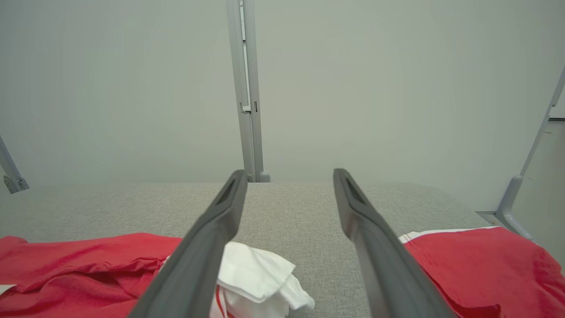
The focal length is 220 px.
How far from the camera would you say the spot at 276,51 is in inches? ~25.7 inches.
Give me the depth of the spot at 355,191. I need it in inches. ~3.6 inches.
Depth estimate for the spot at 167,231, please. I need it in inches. ~13.3 inches.
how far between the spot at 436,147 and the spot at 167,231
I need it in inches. ~32.4 inches.
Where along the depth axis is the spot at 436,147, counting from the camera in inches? ~28.9 inches.
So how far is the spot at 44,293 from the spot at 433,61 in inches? ~36.5 inches.
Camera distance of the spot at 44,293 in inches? ~8.5 inches.
